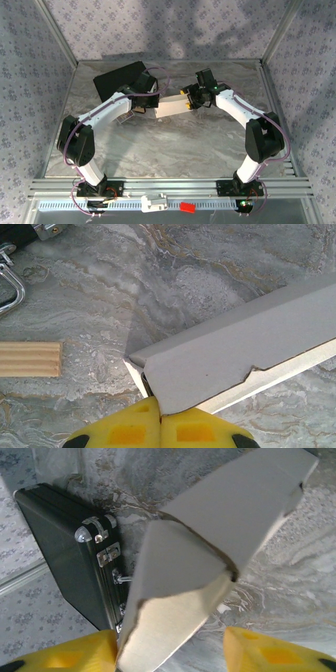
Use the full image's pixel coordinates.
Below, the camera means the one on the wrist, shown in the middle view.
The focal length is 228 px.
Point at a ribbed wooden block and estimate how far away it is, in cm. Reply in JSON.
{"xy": [21, 358], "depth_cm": 18.7}
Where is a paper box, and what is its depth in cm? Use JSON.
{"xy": [240, 344], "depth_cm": 9.2}
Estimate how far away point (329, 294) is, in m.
0.103
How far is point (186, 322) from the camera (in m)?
0.232
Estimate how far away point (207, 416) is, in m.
0.073
